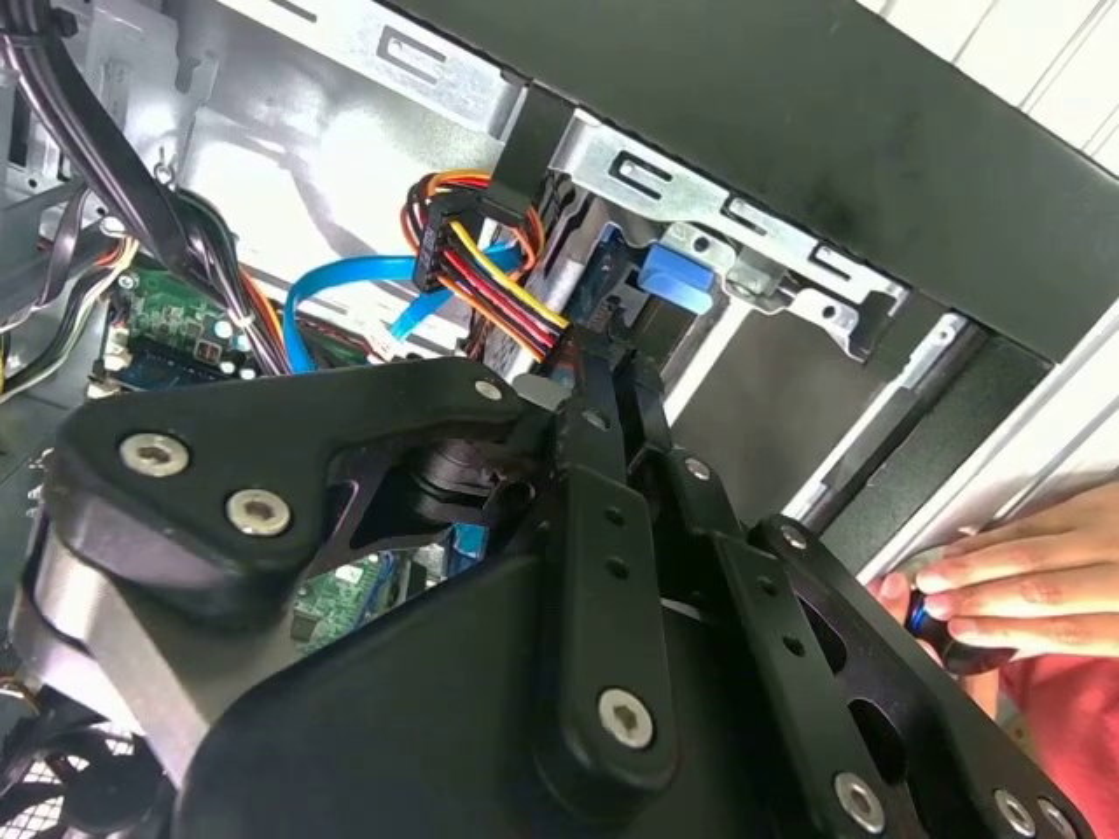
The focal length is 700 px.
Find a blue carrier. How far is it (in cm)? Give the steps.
Pixel: (674, 282)
Edge pixels: (641, 262), (711, 297)
Apparent size = √((711 - 641)² + (297 - 262)²) = 78 px
Physical size ≈ 1.8 cm
Depth = focal length × physical size / apparent size = 700 × 1.8 / 78 = 16.2 cm
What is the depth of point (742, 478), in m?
0.248
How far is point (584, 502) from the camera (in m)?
0.094
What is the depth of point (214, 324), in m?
0.309
